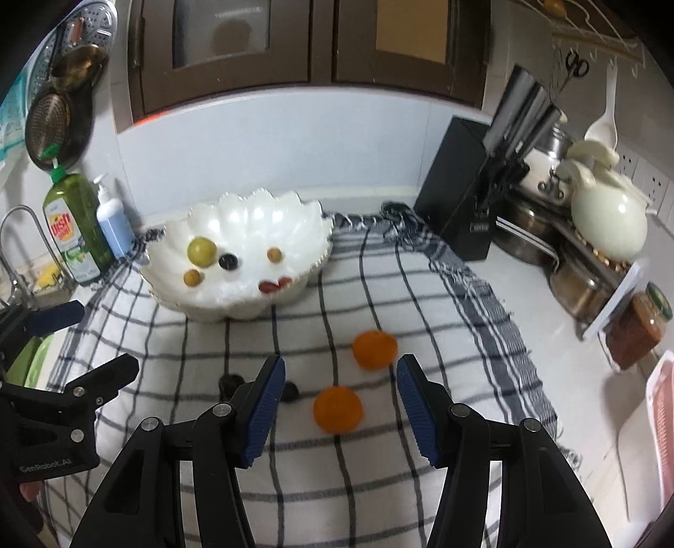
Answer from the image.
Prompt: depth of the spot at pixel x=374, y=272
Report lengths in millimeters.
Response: approximately 384mm

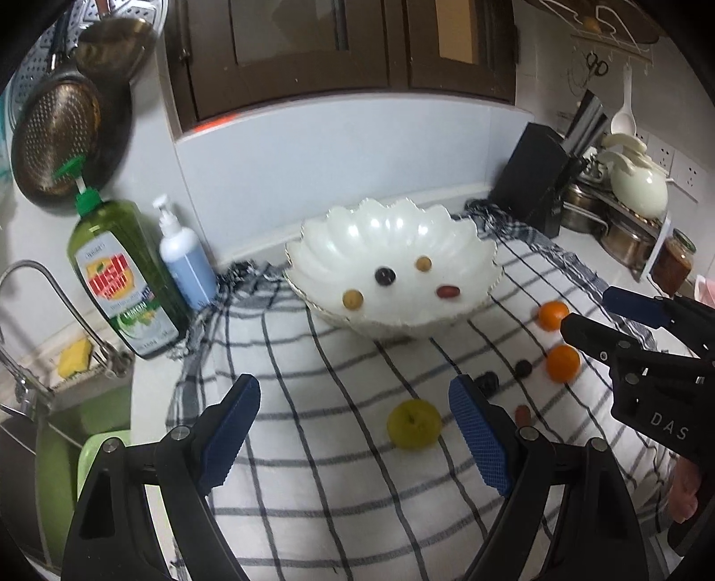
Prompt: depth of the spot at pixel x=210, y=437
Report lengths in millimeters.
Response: approximately 68mm

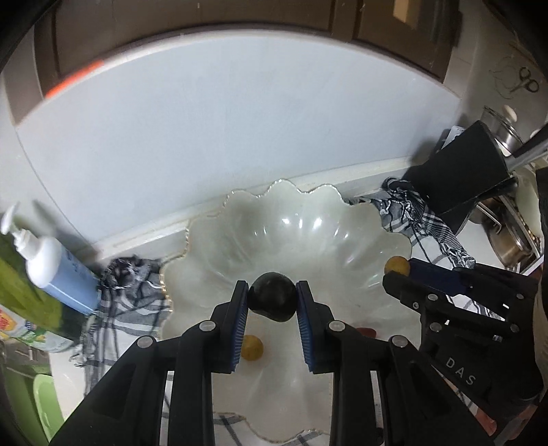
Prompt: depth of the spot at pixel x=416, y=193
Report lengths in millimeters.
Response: approximately 329mm

